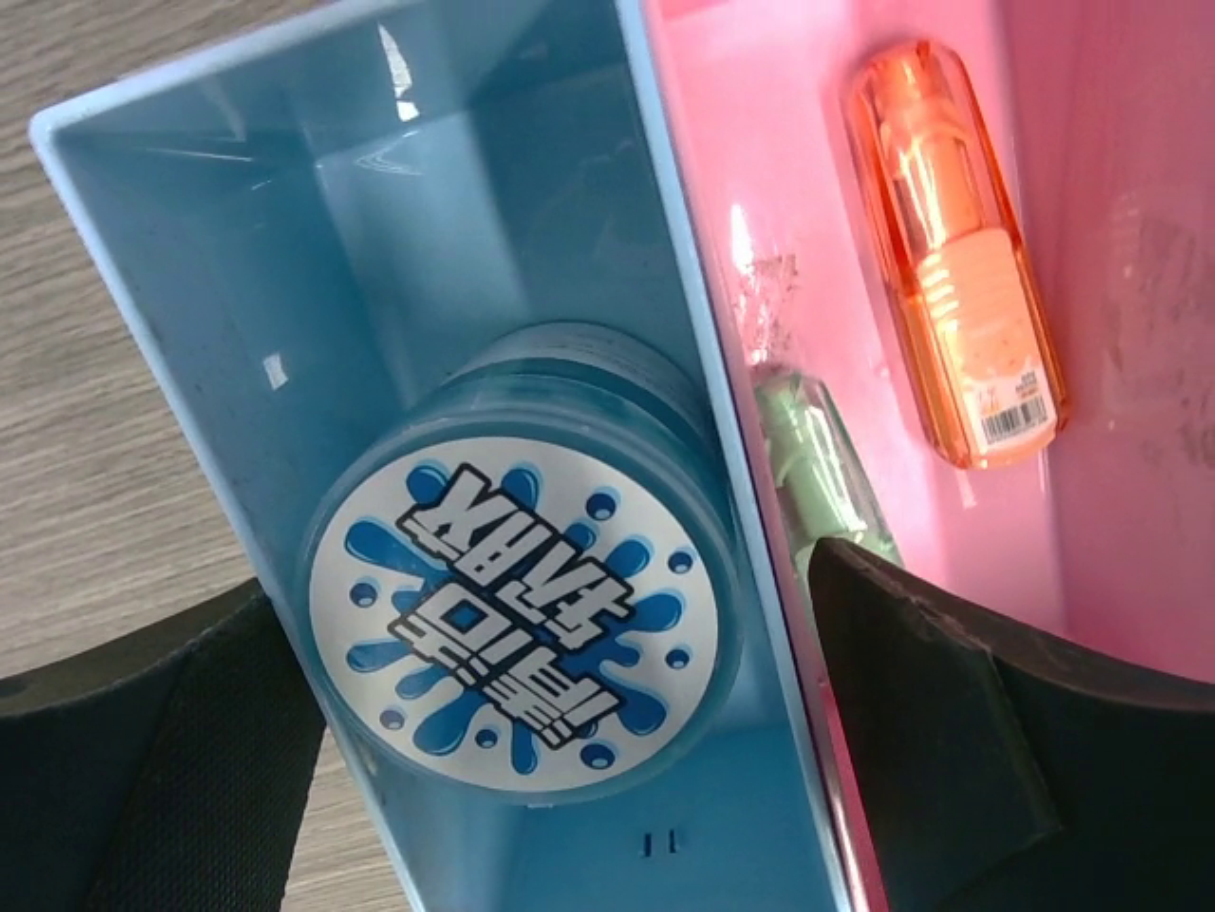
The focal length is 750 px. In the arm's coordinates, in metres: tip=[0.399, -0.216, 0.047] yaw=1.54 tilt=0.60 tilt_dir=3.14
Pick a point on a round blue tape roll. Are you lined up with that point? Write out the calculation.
Round blue tape roll: at (517, 637)
Where the gripper would land if lowered straight down: (592, 551)
Gap right in the image ≈ -0.008 m
Gap up in the image ≈ 0.009 m (as if seen from straight overhead; perspective puts the point's pixel below the landing spot)
Image right, in the arm's axes = (cos(yaw), sin(yaw)) = (cos(1.54), sin(1.54)) = (0.031, 1.000)
Image up, in the arm's axes = (-sin(yaw), cos(yaw)) = (-1.000, 0.031)
Move = gap right × image right + gap up × image up = -0.008 × (0.031, 1.000) + 0.009 × (-1.000, 0.031) = (-0.009, -0.008) m
New position = tip + move = (0.399, -0.216) + (-0.009, -0.008) = (0.390, -0.224) m
Length of the move = √((-0.009)² + (-0.008)²) = 0.012 m
Lined up (within 0.02 m)? 0.012 < 0.02, so yes
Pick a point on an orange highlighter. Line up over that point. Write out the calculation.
Orange highlighter: at (961, 257)
Where the gripper would land if lowered straight down: (592, 551)
Gap right in the image ≈ 0.072 m
Gap up in the image ≈ 0.056 m
Image right, in the arm's axes = (cos(yaw), sin(yaw)) = (cos(1.54), sin(1.54)) = (0.031, 1.000)
Image up, in the arm's axes = (-sin(yaw), cos(yaw)) = (-1.000, 0.031)
Move = gap right × image right + gap up × image up = 0.072 × (0.031, 1.000) + 0.056 × (-1.000, 0.031) = (-0.054, 0.074) m
New position = tip + move = (0.399, -0.216) + (-0.054, 0.074) = (0.345, -0.142) m
Length of the move = √((-0.054)² + 0.074²) = 0.092 m
Already lined up (within 0.02 m)? 0.092 ≥ 0.02, so no
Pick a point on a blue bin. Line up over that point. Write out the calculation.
Blue bin: at (228, 325)
Where the gripper would land if lowered straight down: (592, 551)
Gap right in the image ≈ -0.054 m
Gap up in the image ≈ 0.047 m
Image right, in the arm's axes = (cos(yaw), sin(yaw)) = (cos(1.54), sin(1.54)) = (0.031, 1.000)
Image up, in the arm's axes = (-sin(yaw), cos(yaw)) = (-1.000, 0.031)
Move = gap right × image right + gap up × image up = -0.054 × (0.031, 1.000) + 0.047 × (-1.000, 0.031) = (-0.049, -0.053) m
New position = tip + move = (0.399, -0.216) + (-0.049, -0.053) = (0.350, -0.269) m
Length of the move = √((-0.049)² + (-0.053)²) = 0.072 m
Already lined up (within 0.02 m)? 0.072 ≥ 0.02, so no
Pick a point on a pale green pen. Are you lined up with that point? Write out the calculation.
Pale green pen: at (821, 466)
Where the gripper would land if lowered straight down: (592, 551)
Gap right in the image ≈ 0.047 m
Gap up in the image ≈ 0.015 m
Image right, in the arm's axes = (cos(yaw), sin(yaw)) = (cos(1.54), sin(1.54)) = (0.031, 1.000)
Image up, in the arm's axes = (-sin(yaw), cos(yaw)) = (-1.000, 0.031)
Move = gap right × image right + gap up × image up = 0.047 × (0.031, 1.000) + 0.015 × (-1.000, 0.031) = (-0.014, 0.047) m
New position = tip + move = (0.399, -0.216) + (-0.014, 0.047) = (0.385, -0.169) m
Length of the move = √((-0.014)² + 0.047²) = 0.049 m
Lined up (within 0.02 m)? 0.049 ≥ 0.02, so no
